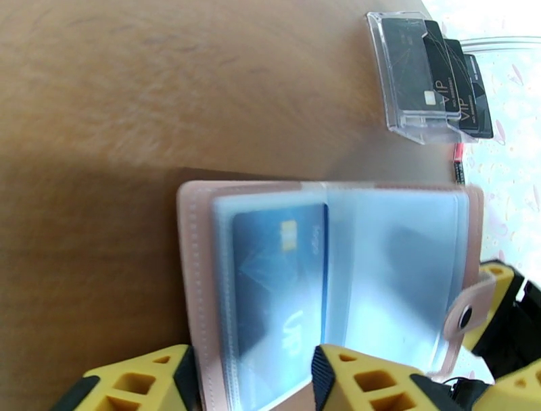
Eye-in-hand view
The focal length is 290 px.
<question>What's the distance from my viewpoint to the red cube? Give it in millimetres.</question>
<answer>No red cube in view</answer>
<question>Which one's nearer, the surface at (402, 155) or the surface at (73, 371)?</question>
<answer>The surface at (73, 371)</answer>
